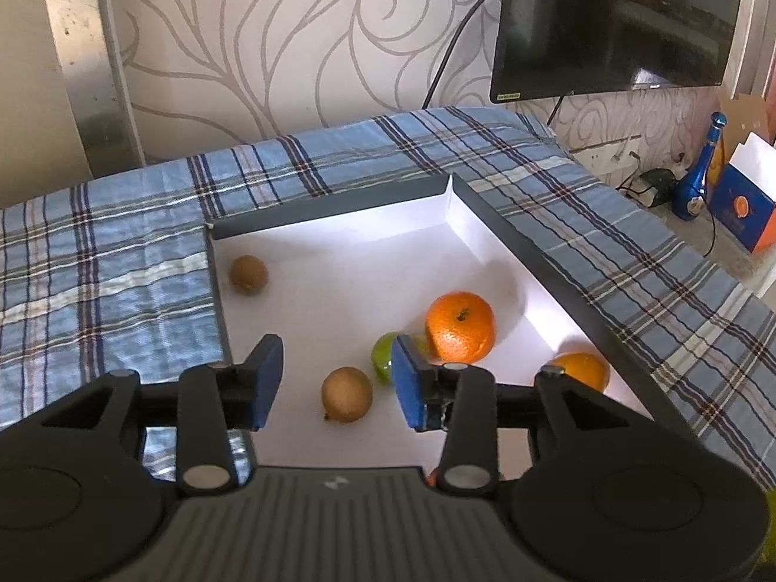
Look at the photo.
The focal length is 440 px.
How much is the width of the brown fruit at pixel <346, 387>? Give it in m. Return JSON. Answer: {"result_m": 0.023}
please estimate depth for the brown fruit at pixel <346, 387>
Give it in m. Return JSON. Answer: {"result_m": 0.187}
